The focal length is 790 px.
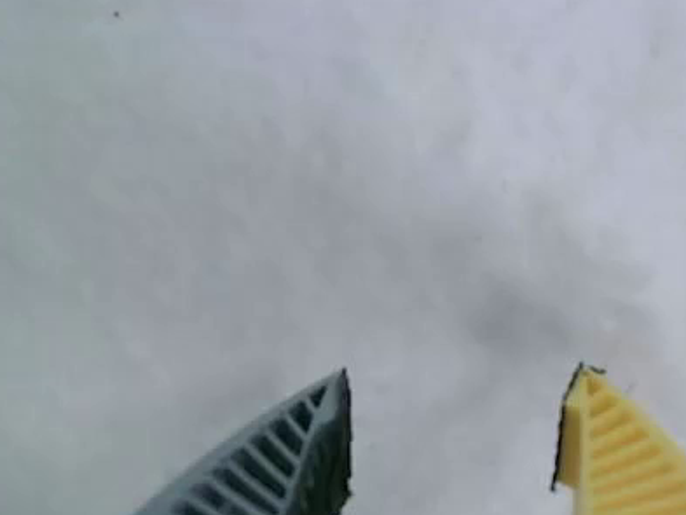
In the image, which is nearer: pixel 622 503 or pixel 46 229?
pixel 622 503

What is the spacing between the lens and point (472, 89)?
13.8cm

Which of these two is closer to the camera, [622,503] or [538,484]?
[622,503]

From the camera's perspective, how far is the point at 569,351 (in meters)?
0.139

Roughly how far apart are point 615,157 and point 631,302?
1.02 inches

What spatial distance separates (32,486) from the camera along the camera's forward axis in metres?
0.153

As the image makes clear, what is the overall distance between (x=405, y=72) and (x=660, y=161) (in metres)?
0.048

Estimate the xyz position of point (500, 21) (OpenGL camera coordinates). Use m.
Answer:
(0.028, 0.041, -0.137)

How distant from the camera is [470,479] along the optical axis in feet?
0.467

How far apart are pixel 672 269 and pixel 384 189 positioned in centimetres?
5.3

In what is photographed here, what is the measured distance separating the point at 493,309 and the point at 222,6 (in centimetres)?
7.3

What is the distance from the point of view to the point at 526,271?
0.456 ft

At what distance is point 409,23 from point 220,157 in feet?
0.136

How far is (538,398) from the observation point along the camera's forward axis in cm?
14.0

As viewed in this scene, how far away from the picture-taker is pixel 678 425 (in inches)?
5.40

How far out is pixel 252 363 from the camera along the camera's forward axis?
14.6 centimetres

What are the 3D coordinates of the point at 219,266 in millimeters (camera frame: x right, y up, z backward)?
(-23, -2, -146)

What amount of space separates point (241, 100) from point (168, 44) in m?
0.017

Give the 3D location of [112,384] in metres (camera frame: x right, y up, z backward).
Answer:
(-0.043, -0.024, -0.150)

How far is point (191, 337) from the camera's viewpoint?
5.81 inches

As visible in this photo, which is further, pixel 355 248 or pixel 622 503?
pixel 355 248
